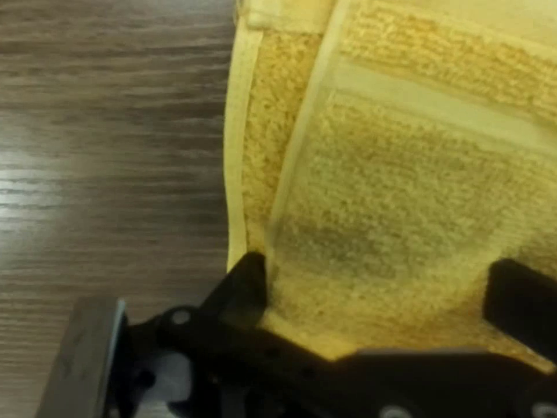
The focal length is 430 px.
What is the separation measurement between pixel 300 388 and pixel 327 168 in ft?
0.244

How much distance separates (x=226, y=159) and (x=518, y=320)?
0.104m

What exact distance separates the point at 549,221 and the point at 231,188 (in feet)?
0.341

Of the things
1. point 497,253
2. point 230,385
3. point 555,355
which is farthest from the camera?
point 497,253

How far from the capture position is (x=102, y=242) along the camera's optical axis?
17.1cm

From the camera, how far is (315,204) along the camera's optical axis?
0.139 m

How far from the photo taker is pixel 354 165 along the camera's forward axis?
5.28 inches

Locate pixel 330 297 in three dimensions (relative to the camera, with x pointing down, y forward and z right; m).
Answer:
(0.031, 0.149, 0.018)

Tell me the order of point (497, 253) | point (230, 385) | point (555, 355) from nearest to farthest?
1. point (230, 385)
2. point (555, 355)
3. point (497, 253)

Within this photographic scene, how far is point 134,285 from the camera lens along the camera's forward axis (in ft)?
0.575

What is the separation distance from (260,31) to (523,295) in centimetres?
11.2

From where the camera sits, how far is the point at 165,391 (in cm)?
10.4

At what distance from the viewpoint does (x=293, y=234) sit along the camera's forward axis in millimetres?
144

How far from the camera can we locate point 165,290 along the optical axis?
0.173 m

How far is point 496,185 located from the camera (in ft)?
0.429

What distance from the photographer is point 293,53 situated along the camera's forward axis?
0.129m

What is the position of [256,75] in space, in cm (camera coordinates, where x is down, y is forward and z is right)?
(-4.1, 13.3, -0.7)

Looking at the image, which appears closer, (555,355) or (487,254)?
(555,355)

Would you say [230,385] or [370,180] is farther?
[370,180]

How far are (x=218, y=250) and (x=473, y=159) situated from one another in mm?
96

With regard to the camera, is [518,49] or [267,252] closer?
[518,49]

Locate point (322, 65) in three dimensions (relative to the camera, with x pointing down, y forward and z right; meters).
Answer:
(-0.043, 0.128, 0.013)
